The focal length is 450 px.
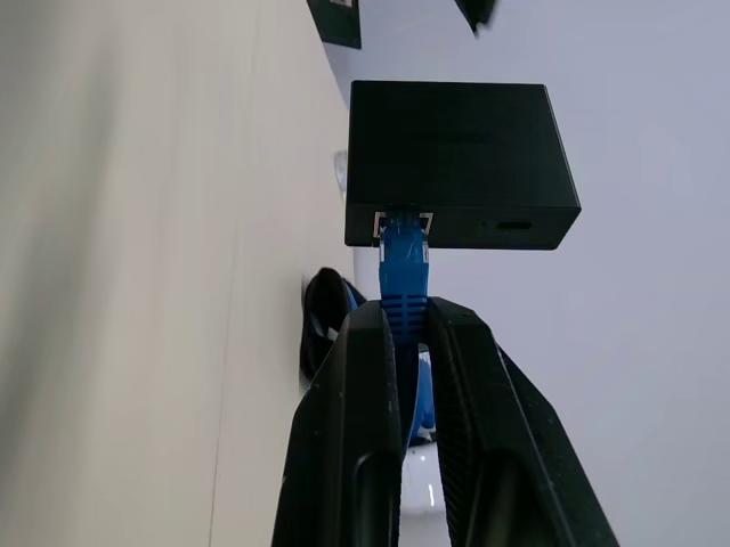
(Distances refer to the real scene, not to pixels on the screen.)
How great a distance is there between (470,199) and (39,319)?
0.17m

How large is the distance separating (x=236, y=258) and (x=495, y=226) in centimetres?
26.9

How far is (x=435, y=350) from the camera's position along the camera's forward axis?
0.08m

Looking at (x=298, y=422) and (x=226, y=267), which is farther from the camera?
(x=226, y=267)

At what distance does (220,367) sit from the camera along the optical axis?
300 mm

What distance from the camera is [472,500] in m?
0.06

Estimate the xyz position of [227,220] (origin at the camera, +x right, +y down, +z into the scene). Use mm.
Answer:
(-99, -40, 338)

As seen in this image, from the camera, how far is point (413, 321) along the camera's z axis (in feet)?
0.31

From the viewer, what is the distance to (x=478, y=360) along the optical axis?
7.0cm

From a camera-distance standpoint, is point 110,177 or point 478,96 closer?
point 478,96

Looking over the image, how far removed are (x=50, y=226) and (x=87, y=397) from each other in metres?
0.07

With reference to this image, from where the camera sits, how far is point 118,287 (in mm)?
216

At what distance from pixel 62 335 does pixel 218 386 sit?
12.6cm

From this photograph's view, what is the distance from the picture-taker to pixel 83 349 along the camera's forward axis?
0.19 metres

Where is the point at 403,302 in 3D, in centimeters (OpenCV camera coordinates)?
(0.9, 0.6, 9.7)

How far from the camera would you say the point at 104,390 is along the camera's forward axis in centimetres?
20.0

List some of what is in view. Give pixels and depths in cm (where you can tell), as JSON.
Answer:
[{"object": "small black box", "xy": [456, 161], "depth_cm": 10.9}, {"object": "blue Ethernet cable", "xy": [402, 299]}, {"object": "pale table", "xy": [137, 285]}]

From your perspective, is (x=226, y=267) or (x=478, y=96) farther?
(x=226, y=267)
